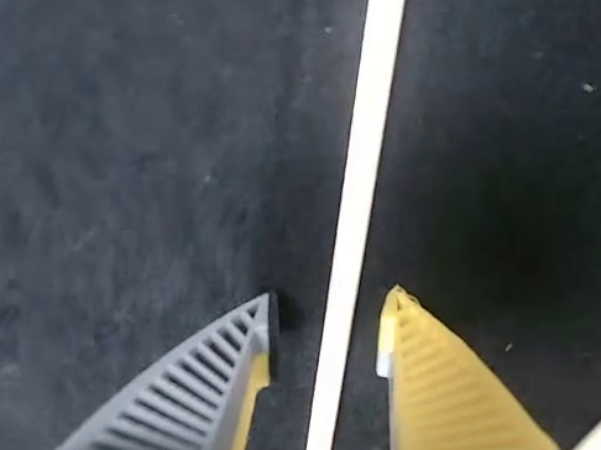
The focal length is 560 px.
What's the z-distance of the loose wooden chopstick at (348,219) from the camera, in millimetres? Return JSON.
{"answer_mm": 111}
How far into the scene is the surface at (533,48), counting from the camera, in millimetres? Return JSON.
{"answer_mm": 97}
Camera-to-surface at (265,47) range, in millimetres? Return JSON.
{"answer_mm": 99}
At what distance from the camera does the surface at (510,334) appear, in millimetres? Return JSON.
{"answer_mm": 122}
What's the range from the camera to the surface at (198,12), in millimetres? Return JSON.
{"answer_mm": 96}
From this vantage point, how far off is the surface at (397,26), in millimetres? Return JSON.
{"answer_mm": 97}
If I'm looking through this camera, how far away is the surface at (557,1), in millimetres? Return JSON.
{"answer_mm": 94}
